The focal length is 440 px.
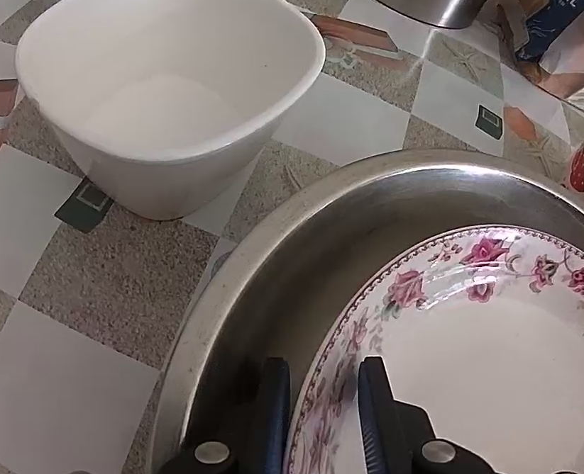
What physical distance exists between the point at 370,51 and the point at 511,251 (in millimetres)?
178

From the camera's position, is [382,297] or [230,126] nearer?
[382,297]

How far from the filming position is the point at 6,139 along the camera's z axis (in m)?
0.177

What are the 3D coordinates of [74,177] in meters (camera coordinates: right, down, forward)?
(-0.098, -0.027, 0.177)

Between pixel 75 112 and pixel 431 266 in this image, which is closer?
pixel 431 266

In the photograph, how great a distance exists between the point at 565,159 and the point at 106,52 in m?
0.300

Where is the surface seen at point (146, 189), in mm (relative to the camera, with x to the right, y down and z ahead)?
(-50, -17, 144)

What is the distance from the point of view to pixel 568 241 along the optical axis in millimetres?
156

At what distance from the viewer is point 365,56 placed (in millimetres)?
260

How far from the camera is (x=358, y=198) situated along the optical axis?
0.435ft

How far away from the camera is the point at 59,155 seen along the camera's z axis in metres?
0.180

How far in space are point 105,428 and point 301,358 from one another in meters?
0.083

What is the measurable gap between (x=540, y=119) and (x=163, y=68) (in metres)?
0.264

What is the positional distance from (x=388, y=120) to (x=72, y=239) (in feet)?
0.575

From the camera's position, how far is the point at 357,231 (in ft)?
0.427

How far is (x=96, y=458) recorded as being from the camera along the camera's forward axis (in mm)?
129

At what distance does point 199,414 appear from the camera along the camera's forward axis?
3.68 inches

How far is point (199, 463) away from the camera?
7.3 centimetres

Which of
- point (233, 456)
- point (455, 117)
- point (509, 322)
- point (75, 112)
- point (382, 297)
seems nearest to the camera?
point (233, 456)

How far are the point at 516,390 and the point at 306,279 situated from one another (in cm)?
9.5

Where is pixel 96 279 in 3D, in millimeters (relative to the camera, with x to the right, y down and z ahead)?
(-78, 16, 160)

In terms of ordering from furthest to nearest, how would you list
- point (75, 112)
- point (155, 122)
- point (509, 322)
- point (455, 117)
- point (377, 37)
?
point (377, 37), point (455, 117), point (155, 122), point (75, 112), point (509, 322)
